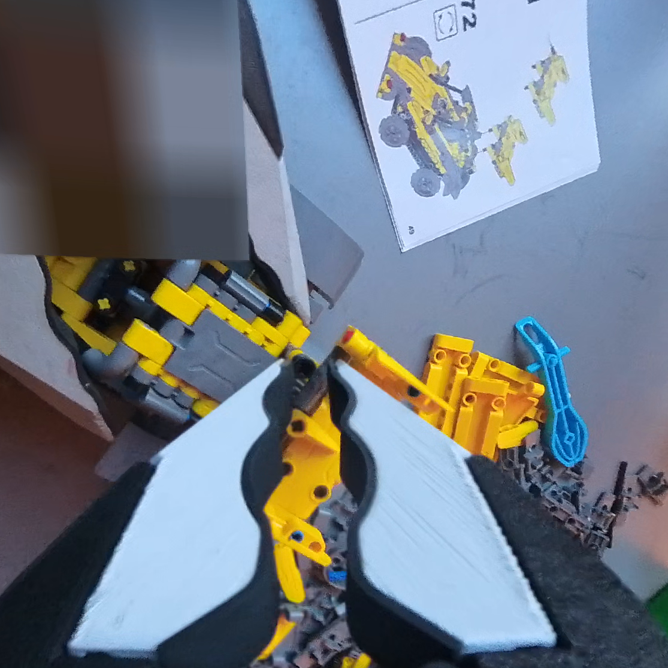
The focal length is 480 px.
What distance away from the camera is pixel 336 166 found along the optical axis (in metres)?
0.255

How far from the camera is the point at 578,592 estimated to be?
67mm

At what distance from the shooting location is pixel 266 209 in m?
0.155

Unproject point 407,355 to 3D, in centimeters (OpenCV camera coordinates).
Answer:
(4.1, 1.6, 27.5)

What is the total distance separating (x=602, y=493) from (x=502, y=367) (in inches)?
5.26

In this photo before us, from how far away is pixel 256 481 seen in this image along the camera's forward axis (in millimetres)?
92

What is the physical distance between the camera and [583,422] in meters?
0.316

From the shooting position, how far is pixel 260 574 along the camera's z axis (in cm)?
6.7

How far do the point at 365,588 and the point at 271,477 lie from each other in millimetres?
40

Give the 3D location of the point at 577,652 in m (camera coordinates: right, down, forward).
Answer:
(0.032, 0.042, 0.058)

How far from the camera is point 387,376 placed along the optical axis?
0.513 ft

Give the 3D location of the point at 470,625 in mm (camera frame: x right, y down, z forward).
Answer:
(19, 40, 61)

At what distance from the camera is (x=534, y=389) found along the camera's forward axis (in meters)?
0.270

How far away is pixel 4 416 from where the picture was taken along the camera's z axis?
0.217 m
